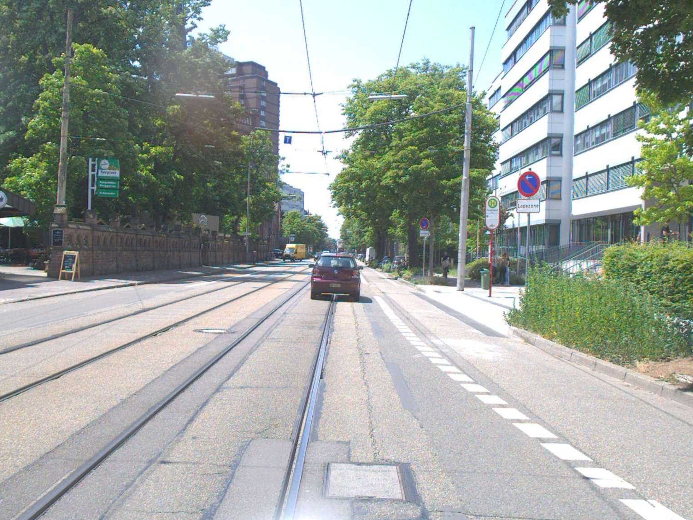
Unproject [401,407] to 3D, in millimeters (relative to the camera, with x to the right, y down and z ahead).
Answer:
(544, 1382, 7206)

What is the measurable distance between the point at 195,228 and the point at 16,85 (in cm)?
1976

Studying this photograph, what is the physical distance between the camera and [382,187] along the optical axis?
48382mm

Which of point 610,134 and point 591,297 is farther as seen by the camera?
point 610,134

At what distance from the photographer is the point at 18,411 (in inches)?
262

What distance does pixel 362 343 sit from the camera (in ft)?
40.3

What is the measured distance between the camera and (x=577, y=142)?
54092 mm

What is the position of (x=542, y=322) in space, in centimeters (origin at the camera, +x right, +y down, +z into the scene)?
(383, 116, 1436)

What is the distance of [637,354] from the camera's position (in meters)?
10.9

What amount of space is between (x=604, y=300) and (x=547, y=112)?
4441 cm

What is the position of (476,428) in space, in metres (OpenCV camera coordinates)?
(1.14, 1.41, 6.42)

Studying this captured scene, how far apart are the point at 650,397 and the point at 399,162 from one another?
31.5m

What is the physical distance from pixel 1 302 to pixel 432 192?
25.3m

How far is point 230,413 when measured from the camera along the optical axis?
22.2ft

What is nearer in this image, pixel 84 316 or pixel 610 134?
pixel 84 316

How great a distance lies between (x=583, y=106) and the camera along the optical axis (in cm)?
5139

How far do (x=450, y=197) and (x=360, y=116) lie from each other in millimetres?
8835

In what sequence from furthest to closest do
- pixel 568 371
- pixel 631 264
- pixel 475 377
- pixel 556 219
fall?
pixel 556 219
pixel 631 264
pixel 568 371
pixel 475 377

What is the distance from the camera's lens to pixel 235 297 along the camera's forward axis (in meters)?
24.0

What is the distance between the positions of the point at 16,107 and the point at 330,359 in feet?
119

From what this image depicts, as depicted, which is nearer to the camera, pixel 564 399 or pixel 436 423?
pixel 436 423

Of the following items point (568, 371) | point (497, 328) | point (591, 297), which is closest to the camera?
point (568, 371)

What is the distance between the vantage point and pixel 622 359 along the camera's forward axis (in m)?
10.8
